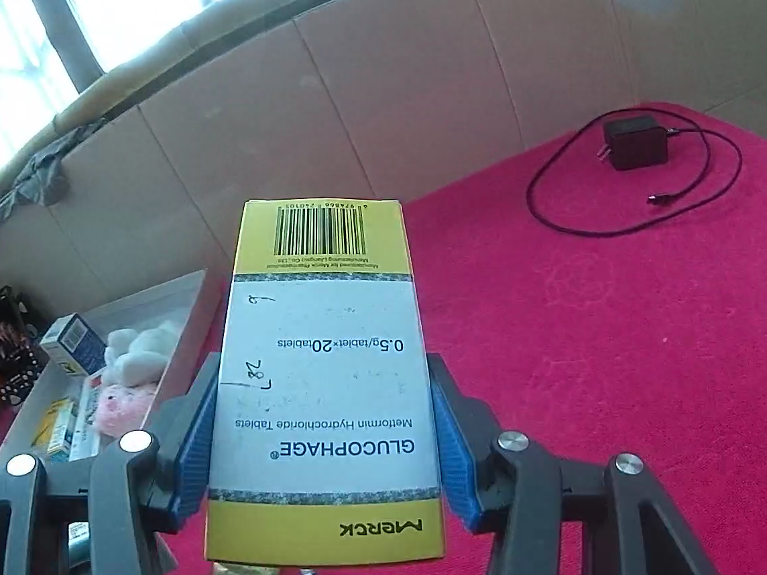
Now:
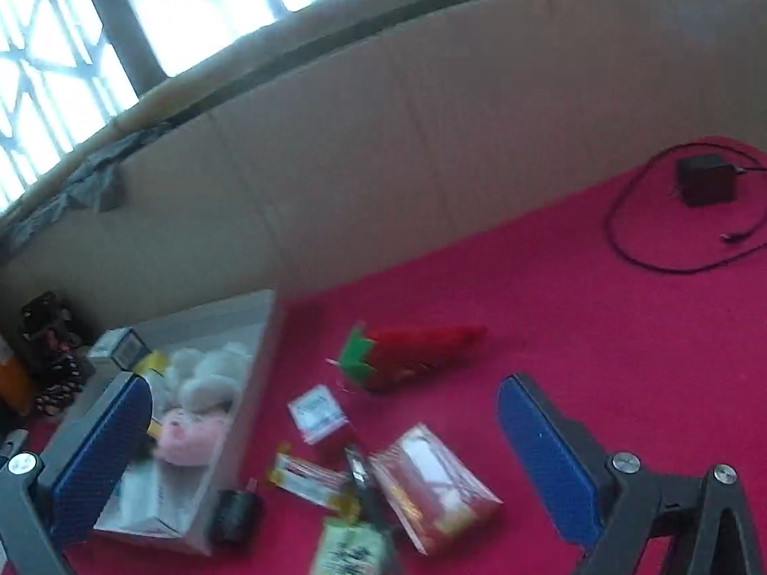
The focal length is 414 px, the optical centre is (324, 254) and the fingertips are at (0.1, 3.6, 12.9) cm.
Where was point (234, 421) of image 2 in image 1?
[161, 392]
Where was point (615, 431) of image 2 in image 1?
[523, 397]
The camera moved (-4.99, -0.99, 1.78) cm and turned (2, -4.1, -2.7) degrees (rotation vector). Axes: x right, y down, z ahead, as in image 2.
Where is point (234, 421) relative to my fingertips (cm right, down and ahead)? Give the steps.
Same point in image 1: (161, 392)
Lens distortion: too large to triangulate
Estimated depth ≈ 31.4 cm
Right of the camera ≈ -7.4 cm
Down from the camera ≈ 13.7 cm
Offset = (right, down, depth) - fingertips = (-7.4, 13.7, 31.4) - (0.1, 3.6, 12.9) = (-7.5, 10.1, 18.5) cm
Is that point where the fingertips would close? no
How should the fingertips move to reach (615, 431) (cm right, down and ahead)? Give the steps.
Same point in image 1: (523, 397)
Lens distortion: too large to triangulate
Estimated depth ≈ 19.4 cm
Right of the camera ≈ 18.2 cm
Down from the camera ≈ 11.1 cm
Offset = (right, down, depth) - fingertips = (18.2, 11.1, 19.4) - (0.1, 3.6, 12.9) = (18.1, 7.5, 6.5) cm
Is that point where the fingertips would close? no
